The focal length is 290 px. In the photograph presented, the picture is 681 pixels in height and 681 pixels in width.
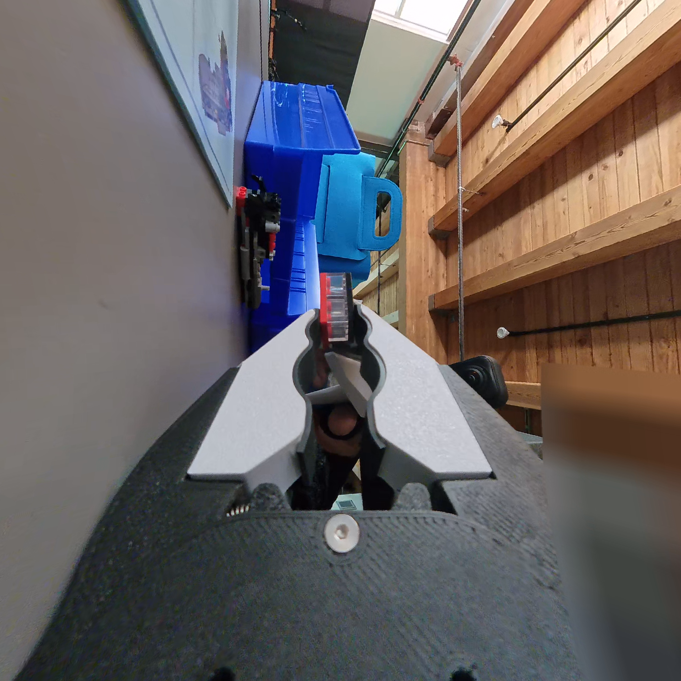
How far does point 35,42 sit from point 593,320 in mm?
3186

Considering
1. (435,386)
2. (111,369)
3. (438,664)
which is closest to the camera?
(438,664)

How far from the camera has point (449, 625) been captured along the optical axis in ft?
0.133

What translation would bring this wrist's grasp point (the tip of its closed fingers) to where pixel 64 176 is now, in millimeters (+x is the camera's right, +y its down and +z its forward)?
(-42, -9, -109)

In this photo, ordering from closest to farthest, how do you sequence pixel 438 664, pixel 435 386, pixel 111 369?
1. pixel 438 664
2. pixel 111 369
3. pixel 435 386

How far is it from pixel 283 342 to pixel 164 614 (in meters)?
0.076

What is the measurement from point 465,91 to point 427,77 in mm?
556

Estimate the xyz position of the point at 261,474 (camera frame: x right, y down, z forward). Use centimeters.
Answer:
(-1.8, 3.0, 6.5)

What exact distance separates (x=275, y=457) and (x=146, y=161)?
0.078 m

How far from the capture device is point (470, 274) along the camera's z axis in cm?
393.7

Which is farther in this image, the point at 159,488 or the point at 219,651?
the point at 159,488

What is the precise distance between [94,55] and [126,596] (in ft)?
0.289

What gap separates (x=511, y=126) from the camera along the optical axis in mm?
3353

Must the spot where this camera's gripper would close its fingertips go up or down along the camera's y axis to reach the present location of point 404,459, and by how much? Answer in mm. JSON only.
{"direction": "down", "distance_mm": 44}

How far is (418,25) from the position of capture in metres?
3.374

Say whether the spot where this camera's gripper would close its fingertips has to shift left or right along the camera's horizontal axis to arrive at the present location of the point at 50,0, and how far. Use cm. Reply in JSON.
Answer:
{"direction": "left", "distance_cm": 4.0}

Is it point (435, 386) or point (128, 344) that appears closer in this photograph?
point (128, 344)

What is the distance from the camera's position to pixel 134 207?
0.065 metres

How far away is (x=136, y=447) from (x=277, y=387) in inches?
1.51

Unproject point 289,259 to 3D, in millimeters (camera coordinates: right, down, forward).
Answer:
(-58, -91, 321)

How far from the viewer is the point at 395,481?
2.81 inches

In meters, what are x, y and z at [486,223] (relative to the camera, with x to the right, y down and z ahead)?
(1.887, -1.519, 3.702)

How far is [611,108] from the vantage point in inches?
90.26

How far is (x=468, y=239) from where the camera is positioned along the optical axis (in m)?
4.018

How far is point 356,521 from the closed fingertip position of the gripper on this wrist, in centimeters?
11.2

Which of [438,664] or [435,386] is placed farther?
[435,386]

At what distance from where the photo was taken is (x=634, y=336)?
2.110 m
